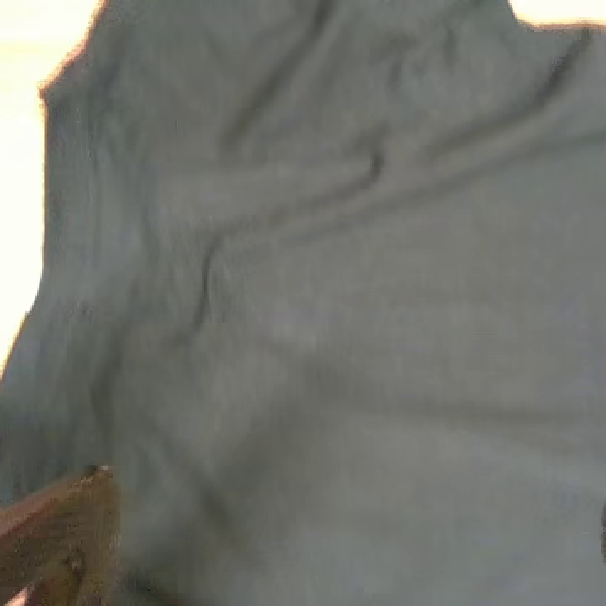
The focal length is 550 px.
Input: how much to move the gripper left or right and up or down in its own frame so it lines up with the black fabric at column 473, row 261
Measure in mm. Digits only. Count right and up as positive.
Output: 67, -54
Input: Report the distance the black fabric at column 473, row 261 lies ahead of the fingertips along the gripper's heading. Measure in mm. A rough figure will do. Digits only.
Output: 247
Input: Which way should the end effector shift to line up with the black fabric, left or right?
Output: right
